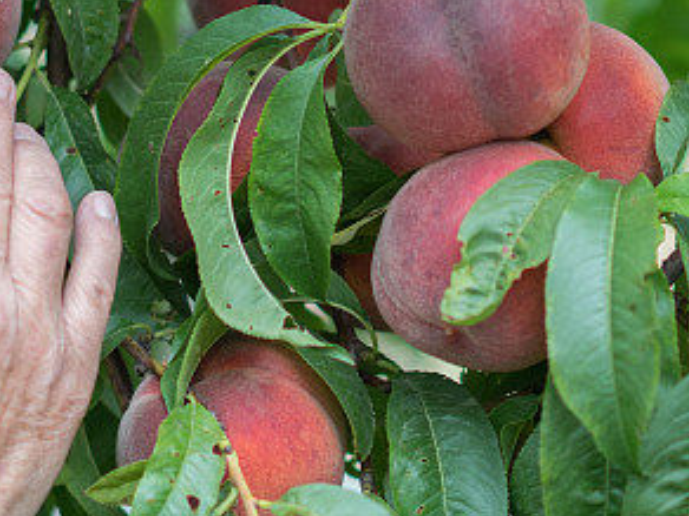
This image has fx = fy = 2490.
Input: What depth does the camera see the peach seen at x=468, y=38 at?
Output: 794 mm
